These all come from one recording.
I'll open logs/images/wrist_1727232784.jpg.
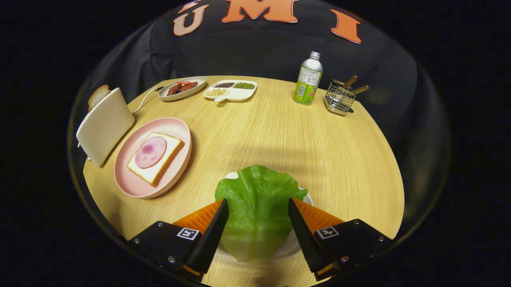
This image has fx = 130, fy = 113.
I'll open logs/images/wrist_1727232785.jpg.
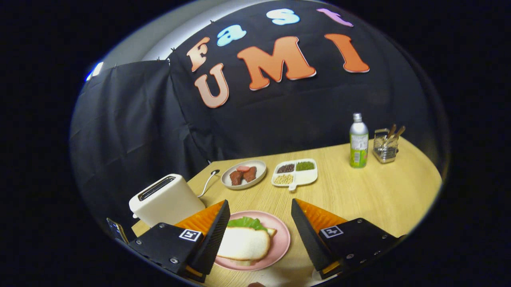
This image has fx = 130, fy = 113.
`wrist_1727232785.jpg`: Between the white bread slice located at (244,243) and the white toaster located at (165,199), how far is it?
Close to 0.231 m.
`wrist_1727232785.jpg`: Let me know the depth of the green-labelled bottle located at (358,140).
It's 0.302 m away.
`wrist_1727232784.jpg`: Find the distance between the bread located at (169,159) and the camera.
The camera is 0.201 m from the bread located at (169,159).
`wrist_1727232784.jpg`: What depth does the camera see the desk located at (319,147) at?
Around 0.260 m.
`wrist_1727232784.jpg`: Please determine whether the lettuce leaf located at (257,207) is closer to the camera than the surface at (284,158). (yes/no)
Yes
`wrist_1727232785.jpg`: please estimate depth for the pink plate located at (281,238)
It's 0.199 m away.
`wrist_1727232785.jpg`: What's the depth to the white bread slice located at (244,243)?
About 0.193 m from the camera.
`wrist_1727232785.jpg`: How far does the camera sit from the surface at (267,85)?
Somewhere near 0.627 m.
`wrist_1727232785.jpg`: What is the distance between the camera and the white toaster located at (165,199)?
Around 0.249 m.
